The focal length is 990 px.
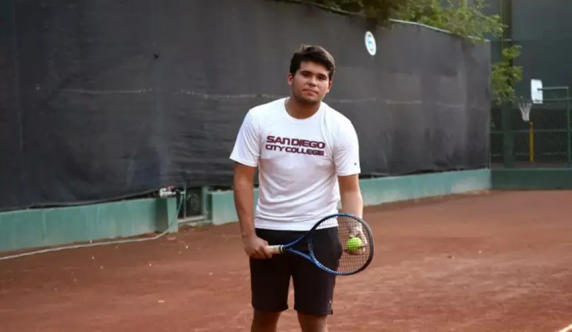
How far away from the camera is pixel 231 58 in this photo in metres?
13.8

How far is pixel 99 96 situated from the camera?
1160 centimetres

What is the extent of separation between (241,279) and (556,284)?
276 centimetres

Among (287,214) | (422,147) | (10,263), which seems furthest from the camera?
(422,147)

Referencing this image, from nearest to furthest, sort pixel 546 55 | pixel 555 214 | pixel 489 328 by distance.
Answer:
pixel 489 328
pixel 555 214
pixel 546 55

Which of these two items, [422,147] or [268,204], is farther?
[422,147]

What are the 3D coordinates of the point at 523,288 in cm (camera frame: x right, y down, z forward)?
(199, 103, 827)

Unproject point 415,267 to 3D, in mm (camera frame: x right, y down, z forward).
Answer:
(1251, 988, 9555)

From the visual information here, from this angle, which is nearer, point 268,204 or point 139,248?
point 268,204

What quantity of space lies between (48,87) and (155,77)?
5.60 feet

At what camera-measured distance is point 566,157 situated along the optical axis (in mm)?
22562

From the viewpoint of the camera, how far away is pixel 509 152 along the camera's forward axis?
23.1m

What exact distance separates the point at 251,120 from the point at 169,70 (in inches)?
321

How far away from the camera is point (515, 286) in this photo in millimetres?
8375

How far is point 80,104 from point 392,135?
26.5 feet

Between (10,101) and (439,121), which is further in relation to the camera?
(439,121)

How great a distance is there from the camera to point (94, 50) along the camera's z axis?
37.9 feet

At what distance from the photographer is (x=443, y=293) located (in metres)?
8.03

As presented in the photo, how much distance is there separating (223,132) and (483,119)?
997 centimetres

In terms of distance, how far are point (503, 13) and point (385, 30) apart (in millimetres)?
14296

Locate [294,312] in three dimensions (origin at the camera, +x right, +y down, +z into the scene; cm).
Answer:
(7, 108, 726)

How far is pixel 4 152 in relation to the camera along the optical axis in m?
10.5

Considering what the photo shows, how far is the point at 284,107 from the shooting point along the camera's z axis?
4.64 metres
